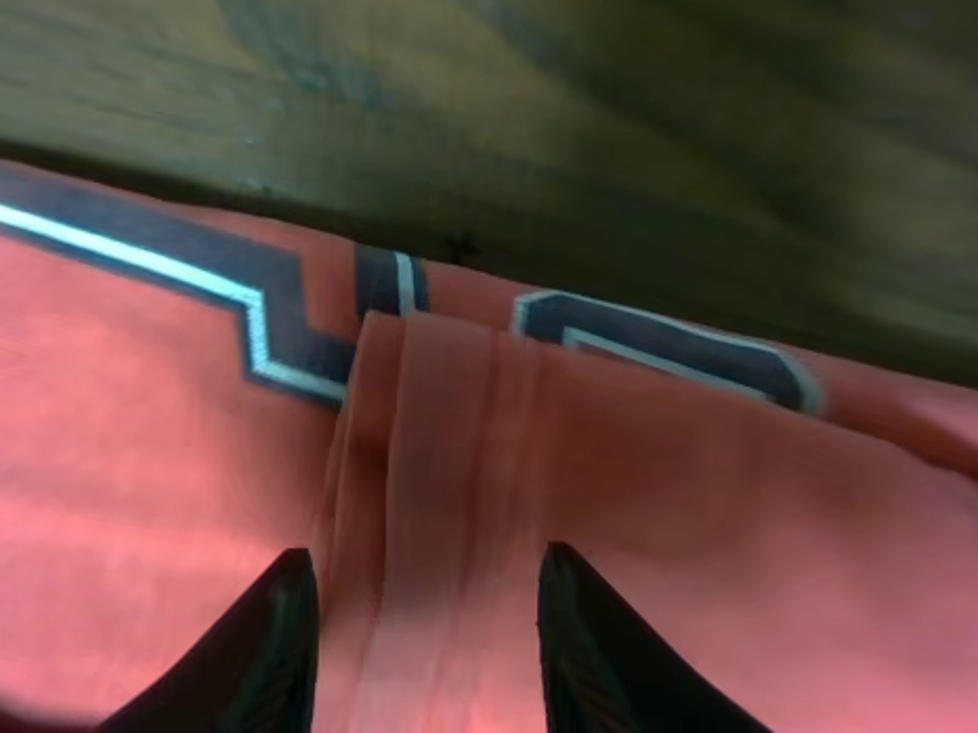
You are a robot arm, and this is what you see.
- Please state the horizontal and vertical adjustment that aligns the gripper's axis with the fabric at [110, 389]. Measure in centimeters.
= left: 4.9 and up: 2.2
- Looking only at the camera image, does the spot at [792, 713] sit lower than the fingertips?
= yes
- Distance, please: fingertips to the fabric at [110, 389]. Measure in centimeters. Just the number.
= 5.7
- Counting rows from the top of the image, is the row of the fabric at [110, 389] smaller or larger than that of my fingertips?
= smaller
